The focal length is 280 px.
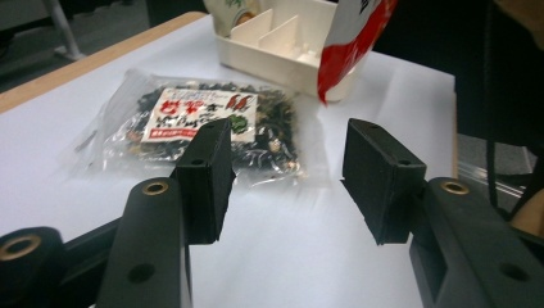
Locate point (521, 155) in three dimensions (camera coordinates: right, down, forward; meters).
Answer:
(1.207, 0.007, 1.335)

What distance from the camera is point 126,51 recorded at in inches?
18.95

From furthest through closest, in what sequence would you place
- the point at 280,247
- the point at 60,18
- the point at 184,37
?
the point at 60,18 > the point at 184,37 > the point at 280,247

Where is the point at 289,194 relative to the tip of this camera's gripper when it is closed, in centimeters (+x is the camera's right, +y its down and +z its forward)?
(1.3, 4.6, 17.9)

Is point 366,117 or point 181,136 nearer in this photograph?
point 181,136

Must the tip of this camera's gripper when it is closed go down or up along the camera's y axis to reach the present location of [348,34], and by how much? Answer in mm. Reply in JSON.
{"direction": "up", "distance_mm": 92}

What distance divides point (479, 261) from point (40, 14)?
206.0 cm

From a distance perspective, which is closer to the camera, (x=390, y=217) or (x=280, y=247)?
(x=390, y=217)

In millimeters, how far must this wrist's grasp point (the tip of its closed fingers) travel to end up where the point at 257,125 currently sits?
207

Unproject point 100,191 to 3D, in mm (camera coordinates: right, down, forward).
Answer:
(-165, 36, 267)

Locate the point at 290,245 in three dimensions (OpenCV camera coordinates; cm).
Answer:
(1.7, 8.1, 24.7)

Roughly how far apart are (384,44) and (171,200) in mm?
613

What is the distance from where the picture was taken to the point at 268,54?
38.9cm

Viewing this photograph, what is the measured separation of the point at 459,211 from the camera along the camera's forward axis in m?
0.065

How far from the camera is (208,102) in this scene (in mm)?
342

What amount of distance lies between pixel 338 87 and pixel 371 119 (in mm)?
66

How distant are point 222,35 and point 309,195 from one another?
11.19 inches

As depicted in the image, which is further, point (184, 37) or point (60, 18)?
point (60, 18)

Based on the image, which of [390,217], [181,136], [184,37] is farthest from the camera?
[184,37]

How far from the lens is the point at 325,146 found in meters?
0.337

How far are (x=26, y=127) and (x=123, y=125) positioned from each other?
0.116 meters

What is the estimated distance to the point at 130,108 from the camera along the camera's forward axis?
1.089ft

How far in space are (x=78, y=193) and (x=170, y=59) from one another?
0.272m

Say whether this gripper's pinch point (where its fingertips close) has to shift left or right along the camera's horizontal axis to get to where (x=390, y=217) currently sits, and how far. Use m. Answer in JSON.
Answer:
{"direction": "right", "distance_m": 0.031}

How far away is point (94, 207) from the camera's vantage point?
0.836 feet

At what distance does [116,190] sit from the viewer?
26.9 cm

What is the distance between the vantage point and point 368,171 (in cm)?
9.1
